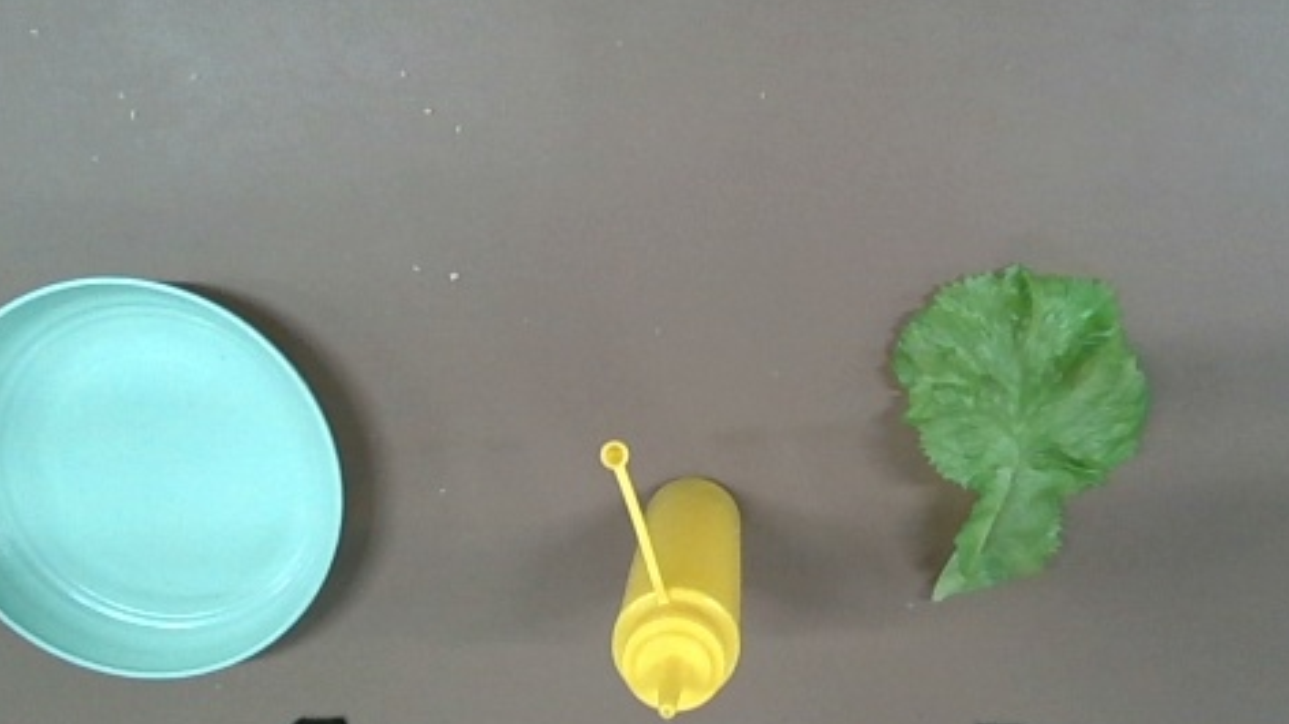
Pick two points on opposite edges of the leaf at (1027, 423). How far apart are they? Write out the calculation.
True size ≈ 14.3 cm
Opposite edges: (1000, 272), (1051, 554)
Size in the image = √((1051 - 1000)² + (554 - 272)²) = 287 px
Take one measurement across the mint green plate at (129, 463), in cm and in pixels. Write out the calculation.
True size ≈ 19.6 cm
Opposite edges: (133, 280), (133, 676)
Size in the image = 676 - 280 = 396 px
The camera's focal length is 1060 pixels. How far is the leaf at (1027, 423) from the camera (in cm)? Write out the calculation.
Distance from the camera = focal length × true size / size in the image = 1060 × 14.3 / 287 = 52.8 cm
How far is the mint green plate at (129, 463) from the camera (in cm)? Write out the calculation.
Distance from the camera = focal length × true size / size in the image = 1060 × 19.6 / 396 = 52.5 cm
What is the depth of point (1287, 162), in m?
0.49
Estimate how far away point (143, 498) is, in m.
0.52
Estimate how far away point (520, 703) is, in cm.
54.7
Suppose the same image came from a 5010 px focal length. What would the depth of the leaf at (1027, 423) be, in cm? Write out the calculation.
Distance from the camera = focal length × true size / size in the image = 5010 × 14.3 / 287 = 249.6 cm
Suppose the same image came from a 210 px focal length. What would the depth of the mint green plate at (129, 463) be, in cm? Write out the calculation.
Distance from the camera = focal length × true size / size in the image = 210 × 19.6 / 396 = 10.4 cm
